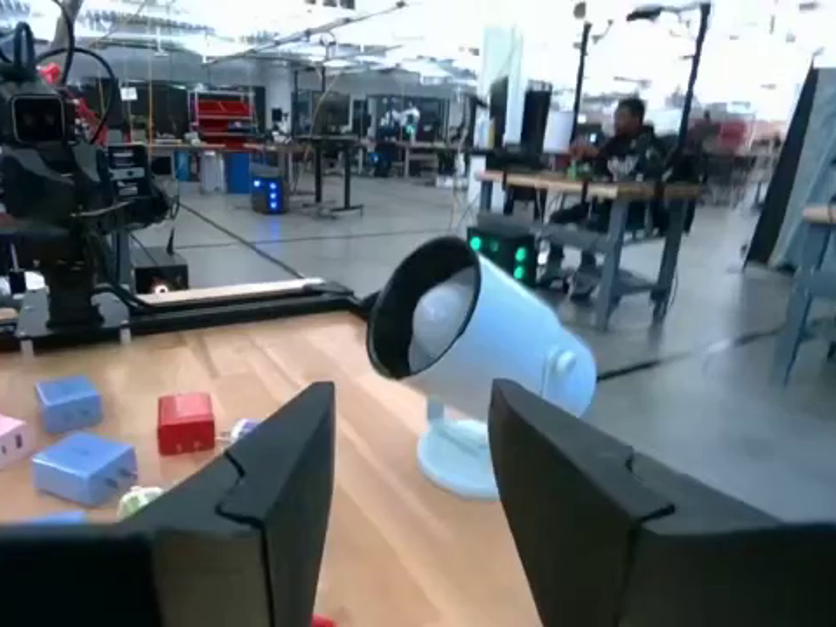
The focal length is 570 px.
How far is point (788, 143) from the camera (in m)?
4.798
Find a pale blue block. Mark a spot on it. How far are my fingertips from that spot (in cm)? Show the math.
Where the fingertips would meet: at (420, 406), depth ≈ 10.9 cm
Pale blue block: at (82, 469), depth ≈ 39.4 cm
Forward = object depth - fingertip depth = 39.4 - 10.9 = 28.5 cm
Right of the fingertips ≈ -20.8 cm
Down from the fingertips ≈ 9.3 cm
Total distance = √(forward² + right² + down²) = √(28.5² + (-20.8)² + 9.3²) = 36.5 cm
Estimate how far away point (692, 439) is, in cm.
219.7
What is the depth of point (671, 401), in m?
2.535
